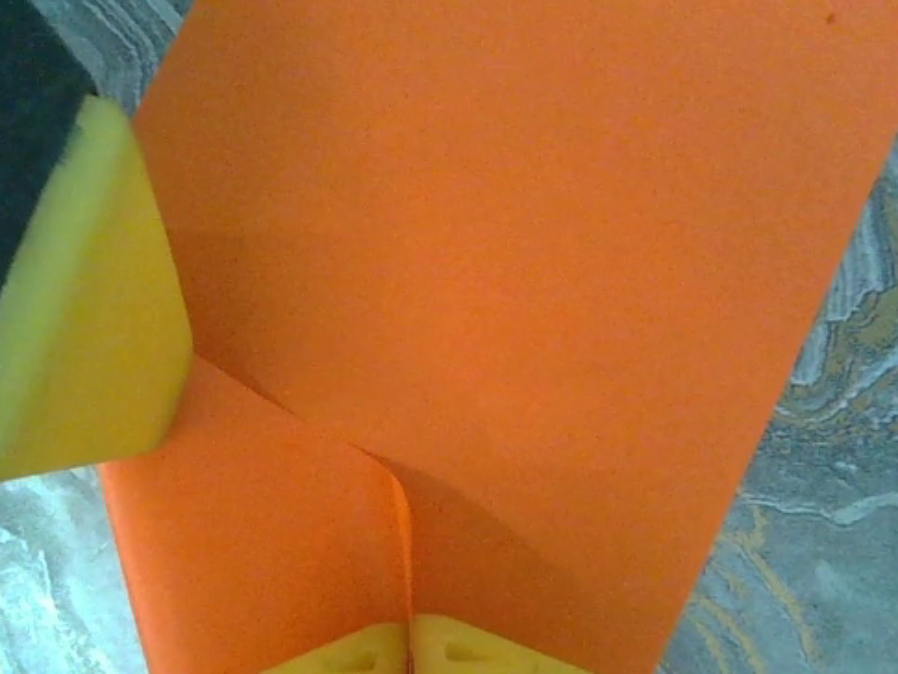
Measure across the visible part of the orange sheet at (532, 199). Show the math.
True span ≈ 10.0 cm
Endpoints: (179, 40), (808, 324)
Span in pixels = sqrt((808 - 179)^2 + (324 - 40)^2) = 690 px
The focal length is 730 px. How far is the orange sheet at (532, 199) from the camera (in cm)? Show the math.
Depth = focal length * true span / span in pixels = 730 * 10.0 / 690 = 10.6 cm
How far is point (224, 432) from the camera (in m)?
0.100
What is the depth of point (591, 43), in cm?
10.3
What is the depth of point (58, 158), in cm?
5.8
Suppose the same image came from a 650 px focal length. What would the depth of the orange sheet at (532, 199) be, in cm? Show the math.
Depth = focal length * true span / span in pixels = 650 * 10.0 / 690 = 9.4 cm
